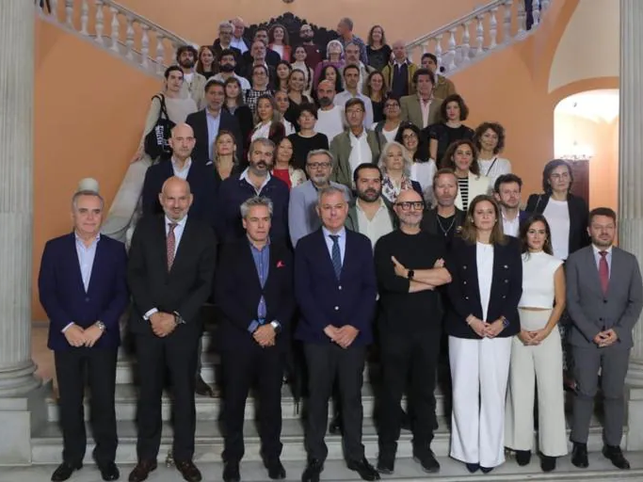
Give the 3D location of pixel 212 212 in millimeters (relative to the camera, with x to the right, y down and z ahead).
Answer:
(-793, -209, 4652)

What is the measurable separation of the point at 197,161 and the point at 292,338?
60.0 inches

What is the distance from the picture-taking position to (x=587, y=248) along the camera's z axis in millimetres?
3979

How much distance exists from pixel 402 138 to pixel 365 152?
34cm

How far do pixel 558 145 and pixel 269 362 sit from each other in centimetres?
995

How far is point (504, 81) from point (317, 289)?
20.6 feet

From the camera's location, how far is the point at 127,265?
366 centimetres

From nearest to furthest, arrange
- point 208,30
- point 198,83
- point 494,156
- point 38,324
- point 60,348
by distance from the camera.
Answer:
point 60,348, point 494,156, point 198,83, point 38,324, point 208,30

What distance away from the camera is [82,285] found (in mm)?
3581

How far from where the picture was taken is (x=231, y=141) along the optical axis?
4.76 meters

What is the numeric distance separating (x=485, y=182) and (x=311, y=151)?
1.30m

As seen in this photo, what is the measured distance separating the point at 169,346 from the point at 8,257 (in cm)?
132

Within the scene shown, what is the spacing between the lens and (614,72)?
9.30m

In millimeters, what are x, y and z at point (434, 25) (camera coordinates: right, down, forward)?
(1845, -3515, 10486)

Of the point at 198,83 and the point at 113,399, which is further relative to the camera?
the point at 198,83

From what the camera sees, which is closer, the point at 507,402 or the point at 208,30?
the point at 507,402

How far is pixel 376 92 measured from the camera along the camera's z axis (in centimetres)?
656

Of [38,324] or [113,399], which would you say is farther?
[38,324]

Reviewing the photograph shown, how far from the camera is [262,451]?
3.88 metres

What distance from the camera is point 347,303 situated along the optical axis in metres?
3.62

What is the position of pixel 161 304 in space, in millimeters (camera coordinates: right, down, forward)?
(-894, 355, 3577)

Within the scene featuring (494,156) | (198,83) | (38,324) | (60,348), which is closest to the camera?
(60,348)

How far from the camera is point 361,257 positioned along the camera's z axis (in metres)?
3.64
